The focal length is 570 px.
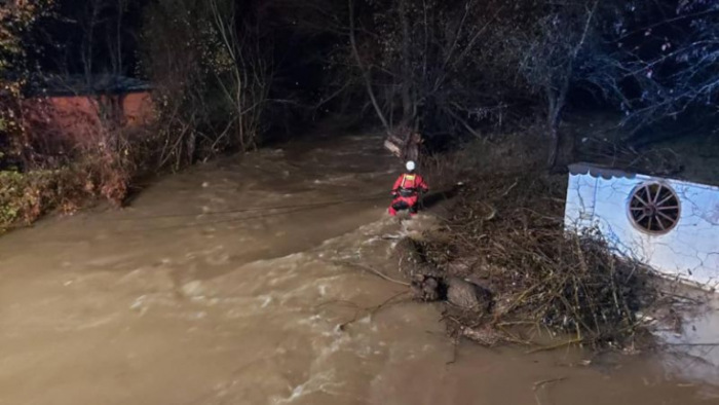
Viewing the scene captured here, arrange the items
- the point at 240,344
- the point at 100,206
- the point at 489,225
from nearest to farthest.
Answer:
the point at 240,344
the point at 489,225
the point at 100,206

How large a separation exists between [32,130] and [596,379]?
1083cm

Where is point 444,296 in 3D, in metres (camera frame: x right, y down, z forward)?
(1.07, 1.19, 7.21)

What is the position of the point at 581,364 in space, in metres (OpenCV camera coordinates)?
(2.34, 1.71, 6.00)

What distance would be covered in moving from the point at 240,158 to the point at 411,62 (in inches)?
195

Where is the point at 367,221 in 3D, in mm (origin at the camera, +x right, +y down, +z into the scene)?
(133, 327, 9812)

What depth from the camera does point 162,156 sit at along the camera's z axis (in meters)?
13.0

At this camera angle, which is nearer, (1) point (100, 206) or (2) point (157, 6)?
(1) point (100, 206)

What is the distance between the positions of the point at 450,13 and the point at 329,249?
5861 mm

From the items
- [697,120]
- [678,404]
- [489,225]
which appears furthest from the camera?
[697,120]

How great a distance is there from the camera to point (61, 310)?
7.19 meters

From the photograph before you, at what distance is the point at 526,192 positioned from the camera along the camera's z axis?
9.18m

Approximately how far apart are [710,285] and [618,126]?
6.62 m

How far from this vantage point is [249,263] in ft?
27.6

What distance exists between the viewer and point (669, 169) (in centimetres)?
956

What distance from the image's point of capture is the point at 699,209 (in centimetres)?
680

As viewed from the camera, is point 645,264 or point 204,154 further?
point 204,154

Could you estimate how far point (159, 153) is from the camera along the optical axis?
42.8ft

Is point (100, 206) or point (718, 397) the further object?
point (100, 206)

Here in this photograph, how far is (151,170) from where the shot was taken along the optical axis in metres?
12.7

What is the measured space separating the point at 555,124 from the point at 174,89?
28.2 feet

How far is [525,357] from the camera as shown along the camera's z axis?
20.1 ft

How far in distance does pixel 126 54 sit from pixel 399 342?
13156 mm
